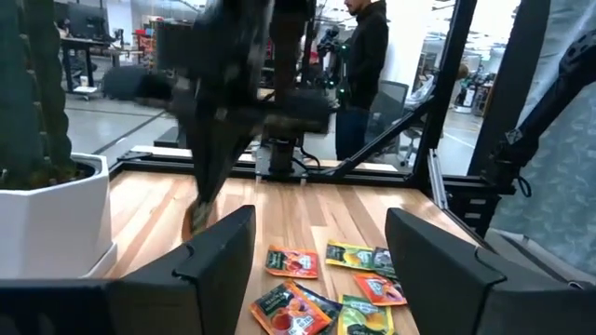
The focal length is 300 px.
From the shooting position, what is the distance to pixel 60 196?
0.989 feet

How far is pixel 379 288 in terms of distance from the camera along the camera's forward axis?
409 mm

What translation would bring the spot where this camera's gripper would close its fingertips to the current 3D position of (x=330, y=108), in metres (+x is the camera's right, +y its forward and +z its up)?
(0.013, 0.121, 0.066)

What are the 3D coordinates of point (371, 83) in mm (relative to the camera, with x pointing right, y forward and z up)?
(420, 1784, 514)

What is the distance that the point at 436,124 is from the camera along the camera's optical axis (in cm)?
72.9

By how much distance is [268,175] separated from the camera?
0.726 meters

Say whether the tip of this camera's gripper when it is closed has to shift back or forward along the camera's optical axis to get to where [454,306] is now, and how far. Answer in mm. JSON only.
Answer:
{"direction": "back", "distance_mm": 41}

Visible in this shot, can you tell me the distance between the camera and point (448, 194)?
0.798 m

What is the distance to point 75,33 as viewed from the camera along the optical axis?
15.046 ft

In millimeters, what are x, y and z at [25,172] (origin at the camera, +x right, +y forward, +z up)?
(-287, 312, -3)

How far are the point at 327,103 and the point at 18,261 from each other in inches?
13.56

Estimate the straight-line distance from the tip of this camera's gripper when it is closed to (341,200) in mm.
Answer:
573

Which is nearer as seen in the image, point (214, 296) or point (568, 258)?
point (214, 296)

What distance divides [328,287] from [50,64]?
41.0cm

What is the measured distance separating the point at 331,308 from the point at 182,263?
0.348 meters

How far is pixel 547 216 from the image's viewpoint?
2.283 metres

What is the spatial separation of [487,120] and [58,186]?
2525 mm

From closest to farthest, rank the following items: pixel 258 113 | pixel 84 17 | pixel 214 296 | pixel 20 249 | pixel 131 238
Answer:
1. pixel 214 296
2. pixel 258 113
3. pixel 20 249
4. pixel 131 238
5. pixel 84 17

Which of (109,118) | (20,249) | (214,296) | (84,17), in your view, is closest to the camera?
(214,296)

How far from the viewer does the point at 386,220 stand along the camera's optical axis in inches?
4.13

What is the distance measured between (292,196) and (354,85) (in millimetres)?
1291

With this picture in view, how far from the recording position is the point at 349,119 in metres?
1.879

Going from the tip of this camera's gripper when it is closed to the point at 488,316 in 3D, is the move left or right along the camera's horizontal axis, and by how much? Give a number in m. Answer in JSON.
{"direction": "right", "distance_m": 0.027}

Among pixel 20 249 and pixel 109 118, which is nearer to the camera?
pixel 20 249

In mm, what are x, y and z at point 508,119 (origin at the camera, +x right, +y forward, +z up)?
(1532, 2192, 370)

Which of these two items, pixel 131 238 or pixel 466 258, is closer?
pixel 466 258

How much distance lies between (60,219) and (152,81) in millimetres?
189
